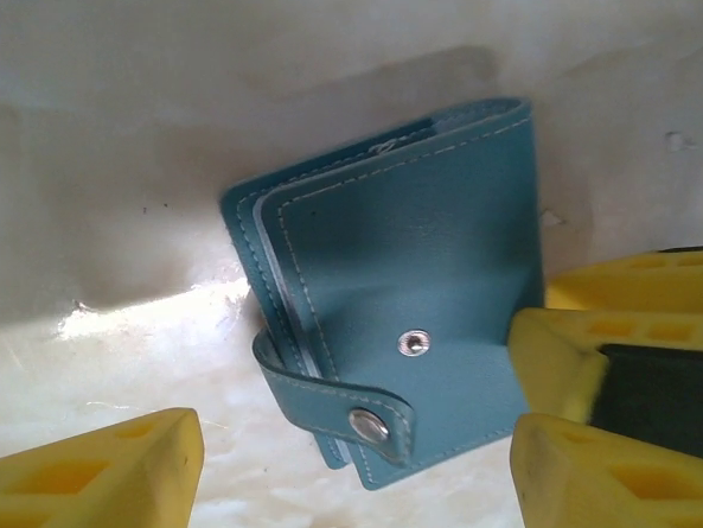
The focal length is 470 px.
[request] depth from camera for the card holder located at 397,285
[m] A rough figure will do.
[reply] The camera is 0.11 m from the card holder located at 397,285.
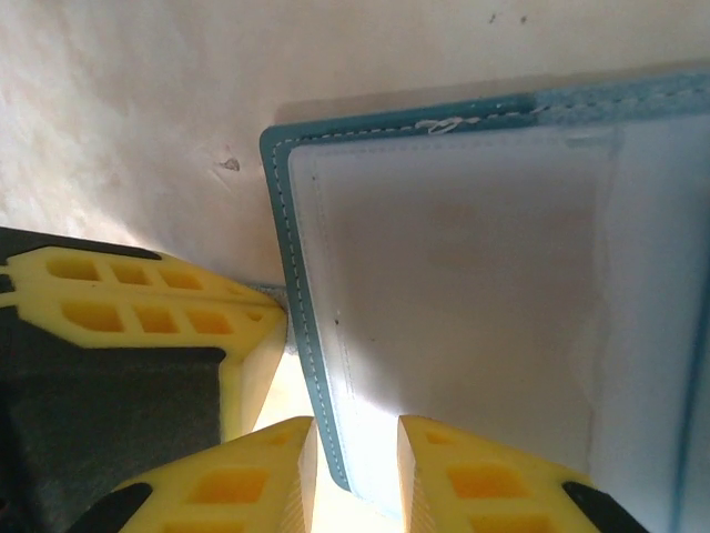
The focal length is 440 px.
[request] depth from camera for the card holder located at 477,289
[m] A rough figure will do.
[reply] The camera is 0.08 m from the card holder located at 477,289.
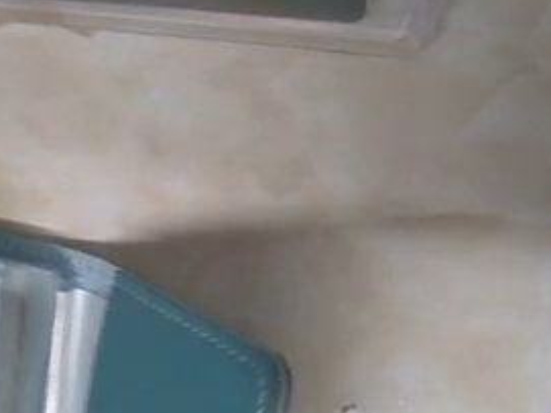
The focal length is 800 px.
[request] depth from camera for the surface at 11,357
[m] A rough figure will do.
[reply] The camera is 0.18 m from the surface at 11,357.
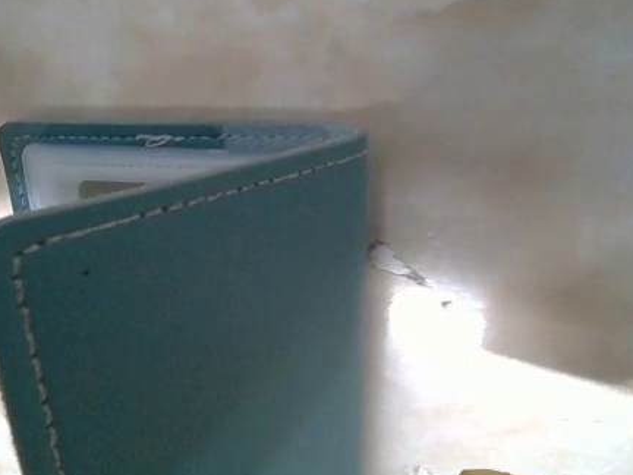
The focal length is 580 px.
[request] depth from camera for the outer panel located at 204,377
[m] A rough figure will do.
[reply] The camera is 0.08 m from the outer panel located at 204,377.
